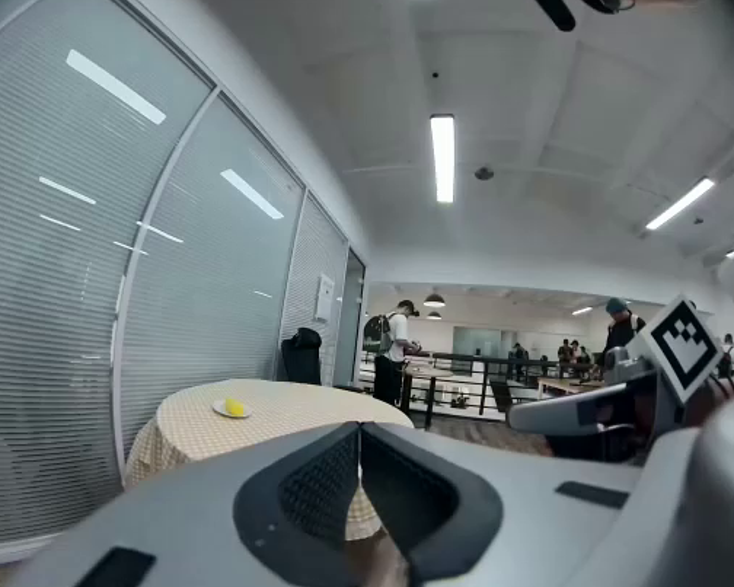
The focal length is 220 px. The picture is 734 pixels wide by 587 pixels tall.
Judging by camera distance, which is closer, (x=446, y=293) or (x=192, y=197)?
(x=192, y=197)

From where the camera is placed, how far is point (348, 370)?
10.438 feet

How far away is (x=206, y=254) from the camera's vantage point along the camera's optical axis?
3.215 ft

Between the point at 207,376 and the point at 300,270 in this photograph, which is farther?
the point at 300,270

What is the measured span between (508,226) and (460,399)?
9.546 feet

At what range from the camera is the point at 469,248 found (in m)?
3.35

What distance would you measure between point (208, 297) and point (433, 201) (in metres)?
3.20

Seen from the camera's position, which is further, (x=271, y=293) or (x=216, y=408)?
(x=271, y=293)

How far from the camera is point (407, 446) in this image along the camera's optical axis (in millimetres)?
75

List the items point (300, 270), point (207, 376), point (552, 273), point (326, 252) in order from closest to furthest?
point (207, 376)
point (300, 270)
point (326, 252)
point (552, 273)

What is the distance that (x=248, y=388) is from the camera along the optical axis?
0.94 metres

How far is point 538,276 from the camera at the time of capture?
9.801 feet

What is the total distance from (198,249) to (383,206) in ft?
10.36

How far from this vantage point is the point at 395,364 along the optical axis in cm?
231.3

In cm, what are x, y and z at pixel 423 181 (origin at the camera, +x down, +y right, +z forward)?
(-153.7, 77.2, 286.3)

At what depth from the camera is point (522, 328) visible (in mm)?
3670

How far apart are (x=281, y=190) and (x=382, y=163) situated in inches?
65.72

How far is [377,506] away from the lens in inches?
2.95

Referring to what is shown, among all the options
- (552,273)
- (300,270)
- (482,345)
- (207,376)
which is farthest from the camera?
(482,345)

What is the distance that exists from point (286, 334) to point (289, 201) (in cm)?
106.3

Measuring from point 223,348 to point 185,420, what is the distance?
0.69m

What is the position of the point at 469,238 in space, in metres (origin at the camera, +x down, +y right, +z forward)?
(-0.901, 1.639, 3.378)

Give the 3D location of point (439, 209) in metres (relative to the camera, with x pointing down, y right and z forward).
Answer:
(-1.367, 1.160, 3.421)
